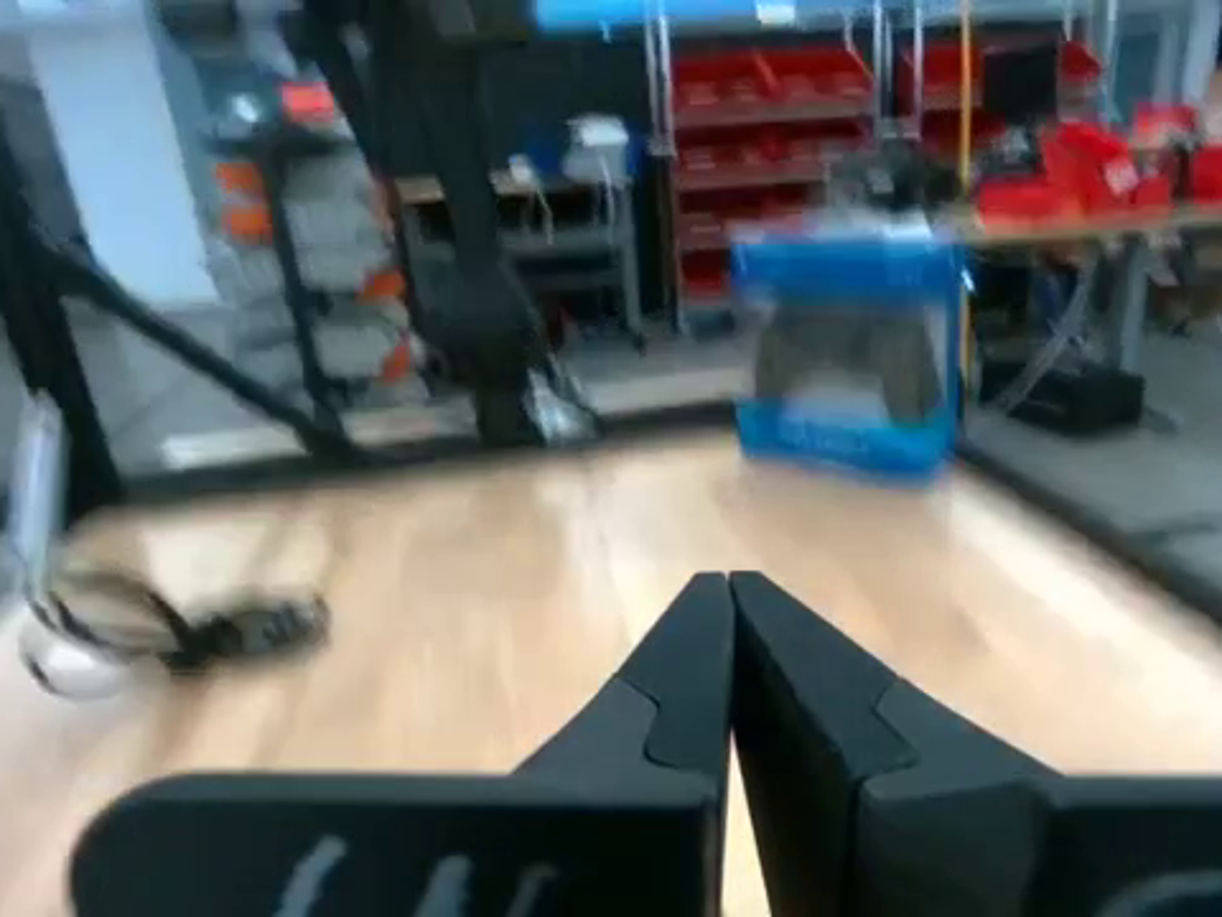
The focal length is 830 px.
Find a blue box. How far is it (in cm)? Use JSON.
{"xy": [851, 284], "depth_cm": 58.7}
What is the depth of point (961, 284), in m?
0.585
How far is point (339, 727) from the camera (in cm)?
41.4
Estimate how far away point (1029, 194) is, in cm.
233.0
